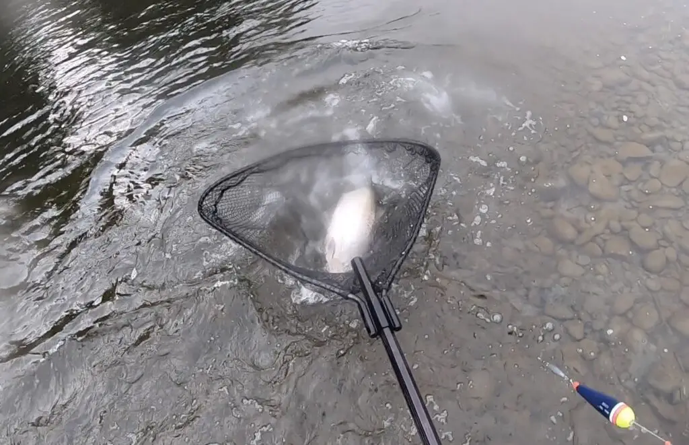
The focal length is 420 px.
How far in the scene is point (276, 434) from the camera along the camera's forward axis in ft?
10.5

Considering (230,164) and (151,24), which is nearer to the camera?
(230,164)

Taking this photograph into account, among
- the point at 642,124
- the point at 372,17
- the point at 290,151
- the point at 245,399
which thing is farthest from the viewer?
the point at 372,17

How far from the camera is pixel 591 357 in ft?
11.2

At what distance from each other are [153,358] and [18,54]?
7.66 m

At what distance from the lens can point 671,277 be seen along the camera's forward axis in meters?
3.79

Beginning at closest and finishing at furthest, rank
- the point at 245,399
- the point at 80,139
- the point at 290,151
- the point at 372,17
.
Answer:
the point at 245,399, the point at 290,151, the point at 80,139, the point at 372,17

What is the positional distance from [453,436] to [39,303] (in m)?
3.99

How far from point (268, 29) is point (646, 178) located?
6103 millimetres

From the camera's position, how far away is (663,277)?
12.5 ft

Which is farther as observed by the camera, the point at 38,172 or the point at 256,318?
the point at 38,172

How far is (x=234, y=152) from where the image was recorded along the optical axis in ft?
17.3

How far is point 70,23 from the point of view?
8648 millimetres

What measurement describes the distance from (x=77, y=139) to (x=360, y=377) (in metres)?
5.20

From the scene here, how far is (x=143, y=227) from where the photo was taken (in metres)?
4.60

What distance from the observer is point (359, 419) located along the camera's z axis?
10.6 feet

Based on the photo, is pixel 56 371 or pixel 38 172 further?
pixel 38 172

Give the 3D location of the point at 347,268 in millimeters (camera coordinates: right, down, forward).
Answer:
(25, 387, 3535)

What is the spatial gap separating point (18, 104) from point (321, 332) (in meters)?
6.58

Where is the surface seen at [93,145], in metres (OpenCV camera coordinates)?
(-3.40, -1.04, 5.74)

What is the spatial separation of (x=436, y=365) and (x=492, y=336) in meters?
0.55

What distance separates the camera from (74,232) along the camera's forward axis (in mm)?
4691

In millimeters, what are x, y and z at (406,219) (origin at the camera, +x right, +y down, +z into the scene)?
(520, -28, 3576)
